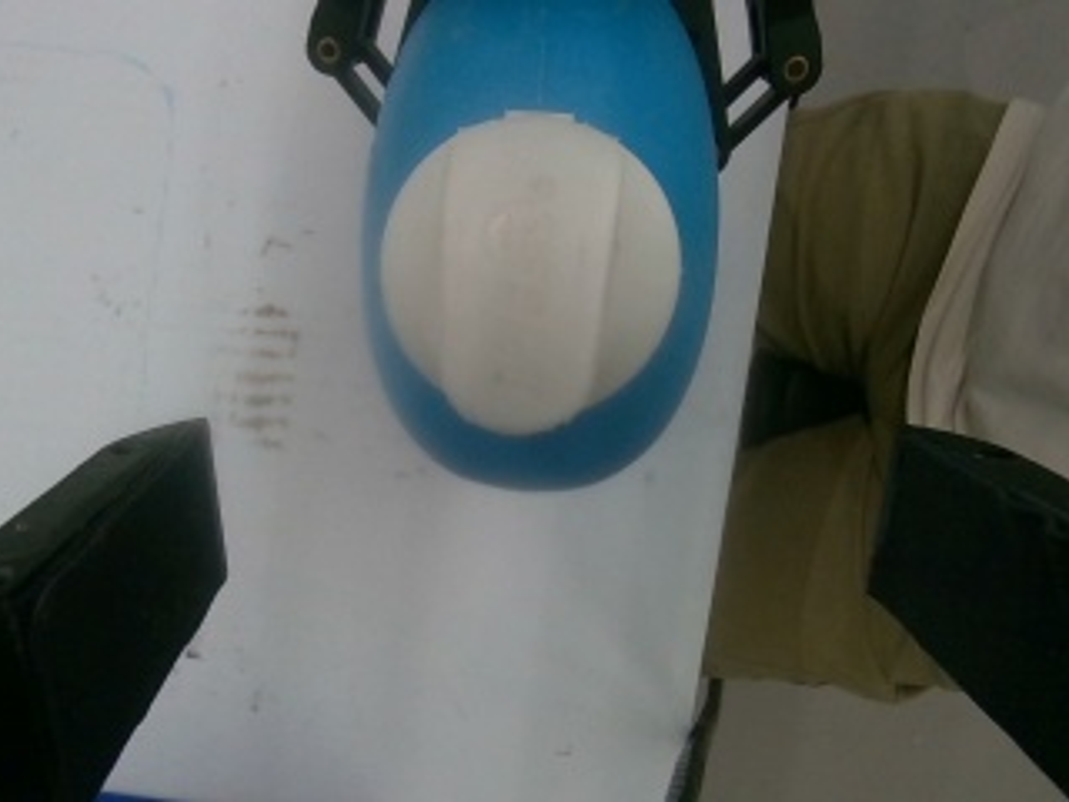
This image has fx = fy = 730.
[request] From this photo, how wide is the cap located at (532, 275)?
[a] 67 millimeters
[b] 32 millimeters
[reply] [b]
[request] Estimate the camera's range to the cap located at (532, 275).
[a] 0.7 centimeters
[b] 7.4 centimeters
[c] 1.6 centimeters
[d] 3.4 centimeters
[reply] [b]
